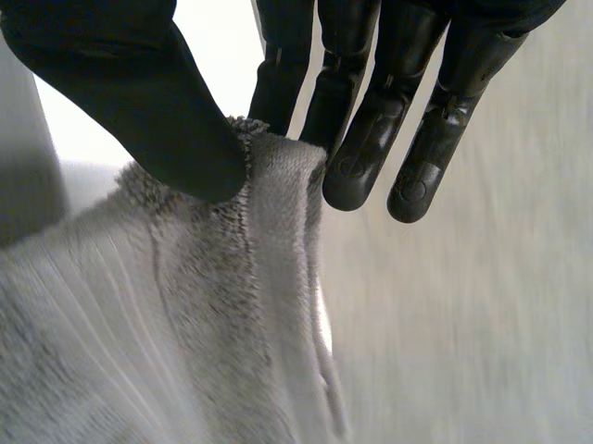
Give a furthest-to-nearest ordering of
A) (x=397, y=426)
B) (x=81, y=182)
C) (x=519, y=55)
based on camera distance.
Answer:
(x=397, y=426) > (x=519, y=55) > (x=81, y=182)

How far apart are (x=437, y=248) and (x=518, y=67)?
290 millimetres

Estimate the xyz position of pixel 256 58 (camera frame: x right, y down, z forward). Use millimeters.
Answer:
(-63, -271, 614)

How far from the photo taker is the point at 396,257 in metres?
0.613

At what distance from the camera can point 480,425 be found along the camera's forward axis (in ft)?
1.949

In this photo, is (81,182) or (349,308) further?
(349,308)

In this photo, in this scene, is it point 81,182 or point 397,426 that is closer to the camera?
point 81,182

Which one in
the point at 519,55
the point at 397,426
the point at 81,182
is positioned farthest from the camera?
the point at 397,426

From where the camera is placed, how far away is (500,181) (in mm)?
547

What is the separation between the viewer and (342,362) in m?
0.667

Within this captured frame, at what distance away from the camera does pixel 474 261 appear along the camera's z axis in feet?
1.875

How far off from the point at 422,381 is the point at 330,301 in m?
0.205

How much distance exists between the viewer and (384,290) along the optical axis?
24.67 inches

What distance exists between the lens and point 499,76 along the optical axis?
20.91 inches

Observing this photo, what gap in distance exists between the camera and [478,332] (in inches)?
22.86

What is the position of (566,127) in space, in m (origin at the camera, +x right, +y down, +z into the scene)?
(0.386, -0.130, 0.511)

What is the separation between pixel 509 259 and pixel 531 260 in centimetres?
3.0

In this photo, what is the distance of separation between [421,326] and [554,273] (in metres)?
0.214

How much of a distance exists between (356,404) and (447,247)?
0.335 m

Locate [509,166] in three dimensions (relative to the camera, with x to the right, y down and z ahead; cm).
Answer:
(32.2, -7.9, 54.1)

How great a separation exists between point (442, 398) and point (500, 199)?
34.4cm

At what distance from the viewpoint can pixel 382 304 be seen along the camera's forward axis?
2.068ft

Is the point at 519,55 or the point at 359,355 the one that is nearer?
the point at 519,55
